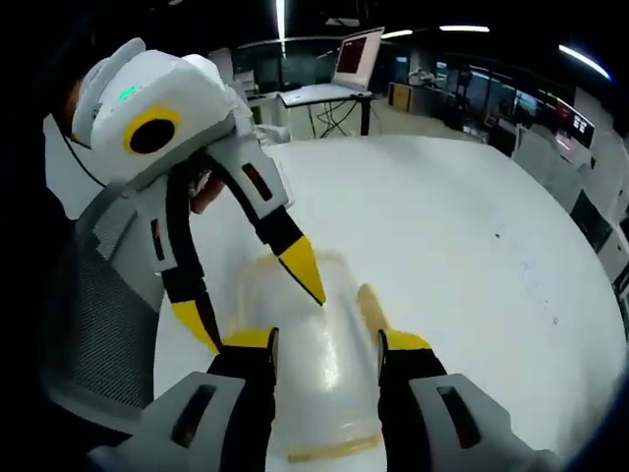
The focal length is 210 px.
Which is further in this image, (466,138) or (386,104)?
(386,104)

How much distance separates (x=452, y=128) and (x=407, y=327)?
4.96 m

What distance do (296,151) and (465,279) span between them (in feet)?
1.66

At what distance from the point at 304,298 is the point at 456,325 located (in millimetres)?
193

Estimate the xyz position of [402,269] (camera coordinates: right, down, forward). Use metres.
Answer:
(0.107, 0.041, 0.263)

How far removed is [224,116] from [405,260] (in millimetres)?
268

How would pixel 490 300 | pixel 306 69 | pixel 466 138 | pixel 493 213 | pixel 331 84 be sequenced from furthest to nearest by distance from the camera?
1. pixel 306 69
2. pixel 466 138
3. pixel 331 84
4. pixel 493 213
5. pixel 490 300

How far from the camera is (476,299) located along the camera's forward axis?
0.22m

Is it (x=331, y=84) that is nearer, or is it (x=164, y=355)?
(x=164, y=355)

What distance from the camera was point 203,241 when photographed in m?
0.32

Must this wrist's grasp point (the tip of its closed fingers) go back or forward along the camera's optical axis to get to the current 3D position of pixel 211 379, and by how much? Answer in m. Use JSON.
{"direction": "back", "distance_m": 0.074}

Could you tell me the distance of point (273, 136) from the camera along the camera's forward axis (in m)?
0.96

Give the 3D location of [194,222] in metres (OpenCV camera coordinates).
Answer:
(-0.253, -0.033, 0.354)

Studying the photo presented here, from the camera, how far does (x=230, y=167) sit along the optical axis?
0.358 feet

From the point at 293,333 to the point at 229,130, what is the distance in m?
0.20

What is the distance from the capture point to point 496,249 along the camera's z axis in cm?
27.4

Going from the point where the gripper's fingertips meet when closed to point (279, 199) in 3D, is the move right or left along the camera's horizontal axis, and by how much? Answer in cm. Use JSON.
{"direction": "left", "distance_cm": 3.6}

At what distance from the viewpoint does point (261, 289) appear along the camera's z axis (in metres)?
0.25

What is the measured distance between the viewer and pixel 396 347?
0.08 m

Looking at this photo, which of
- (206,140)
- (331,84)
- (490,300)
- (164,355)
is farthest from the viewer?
(331,84)

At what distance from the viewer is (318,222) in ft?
1.09

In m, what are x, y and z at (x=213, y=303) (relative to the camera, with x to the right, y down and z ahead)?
(-0.143, 0.084, 0.239)

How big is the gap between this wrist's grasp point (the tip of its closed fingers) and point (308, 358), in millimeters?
98

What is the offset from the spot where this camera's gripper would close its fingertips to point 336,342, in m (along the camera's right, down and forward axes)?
(0.004, 0.055, 0.076)

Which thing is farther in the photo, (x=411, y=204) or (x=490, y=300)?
(x=411, y=204)

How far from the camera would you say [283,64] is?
13.159 feet

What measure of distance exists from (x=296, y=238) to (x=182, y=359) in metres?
0.22
